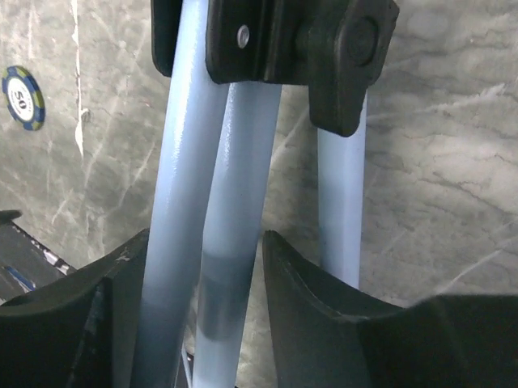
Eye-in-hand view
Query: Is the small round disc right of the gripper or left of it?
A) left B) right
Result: A
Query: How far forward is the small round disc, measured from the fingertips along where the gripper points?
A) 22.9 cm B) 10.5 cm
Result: B
